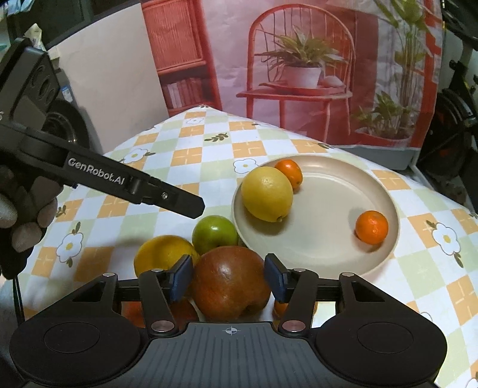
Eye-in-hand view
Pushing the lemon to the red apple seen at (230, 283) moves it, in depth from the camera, closer
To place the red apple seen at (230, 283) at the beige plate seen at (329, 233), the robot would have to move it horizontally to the right in the image.
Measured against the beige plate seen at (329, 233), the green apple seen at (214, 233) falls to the left in the image.
